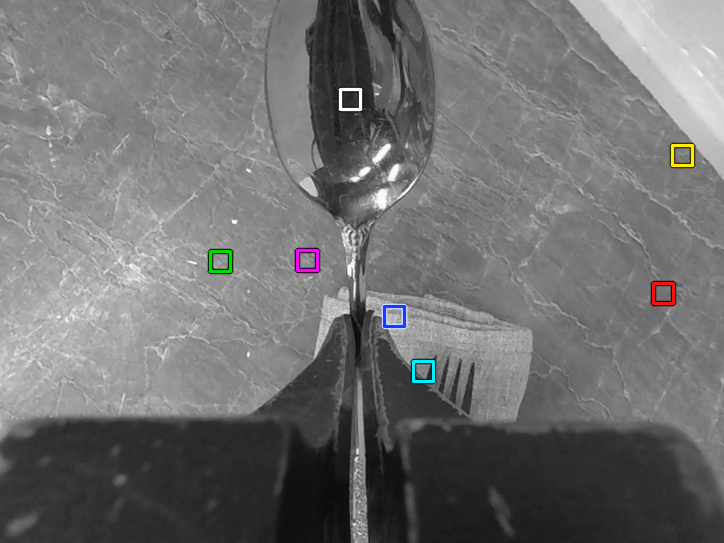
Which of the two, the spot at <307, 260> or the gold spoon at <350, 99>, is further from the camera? the spot at <307, 260>
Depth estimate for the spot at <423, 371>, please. around 9.3 inches
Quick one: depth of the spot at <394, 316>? around 9.4 inches
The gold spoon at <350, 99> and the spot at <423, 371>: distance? around 5.9 inches
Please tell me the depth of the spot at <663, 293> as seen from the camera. around 10.2 inches
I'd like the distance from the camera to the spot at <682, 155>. around 10.6 inches
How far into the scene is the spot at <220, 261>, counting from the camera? around 9.4 inches
